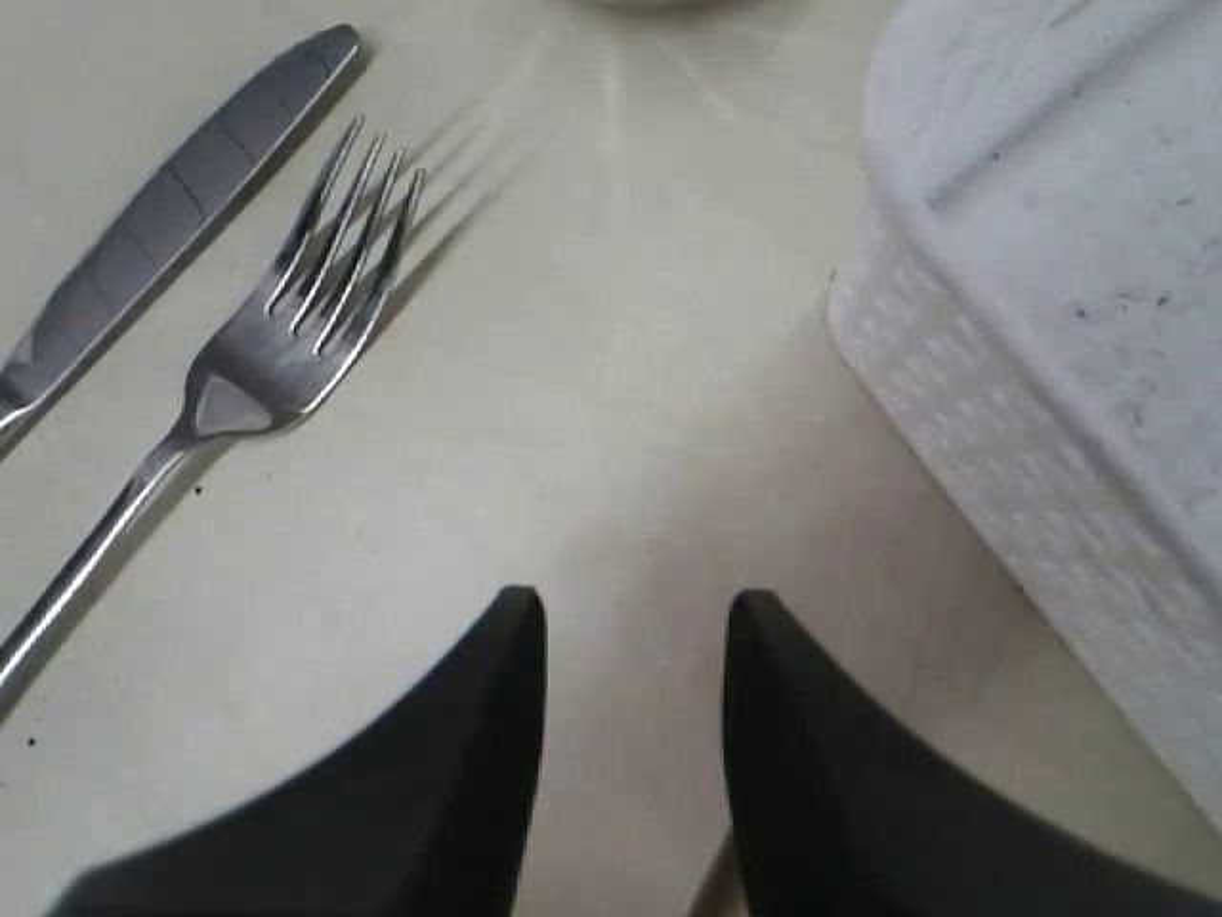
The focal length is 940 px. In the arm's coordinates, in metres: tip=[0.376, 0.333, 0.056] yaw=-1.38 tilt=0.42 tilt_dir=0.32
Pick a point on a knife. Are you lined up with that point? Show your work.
Knife: at (205, 182)
Spot straight below the gripper: (628, 616)
Offset right in the picture ≈ -0.087 m
Offset up in the picture ≈ 0.085 m
Picture right, in the arm's axes = (cos(yaw), sin(yaw)) = (cos(-1.38), sin(-1.38)) = (0.190, -0.982)
Picture up, in the arm's axes = (-sin(yaw), cos(yaw)) = (0.982, 0.190)
Move = offset right · picture right + offset up · picture up = -0.087 · (0.190, -0.982) + 0.085 · (0.982, 0.190) = (0.067, 0.102) m
New position = tip + move = (0.376, 0.333) + (0.067, 0.102) = (0.443, 0.435) m
Distance to move = √(0.067² + 0.102²) = 0.122 m
Lined up (within 0.02 m)? 0.122 ≥ 0.02, so no
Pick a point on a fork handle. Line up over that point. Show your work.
Fork handle: at (31, 640)
Spot straight below the gripper: (628, 616)
Offset right in the picture ≈ -0.116 m
Offset up in the picture ≈ -0.007 m
Picture right, in the arm's axes = (cos(yaw), sin(yaw)) = (cos(-1.38), sin(-1.38)) = (0.190, -0.982)
Picture up, in the arm's axes = (-sin(yaw), cos(yaw)) = (0.982, 0.190)
Move = offset right · picture right + offset up · picture up = -0.116 · (0.190, -0.982) + (-0.007) · (0.982, 0.190) = (-0.029, 0.113) m
New position = tip + move = (0.376, 0.333) + (-0.029, 0.113) = (0.347, 0.446) m
Distance to move = √((-0.029)² + 0.113²) = 0.117 m
Already lined up (within 0.02 m)? 0.117 ≥ 0.02, so no
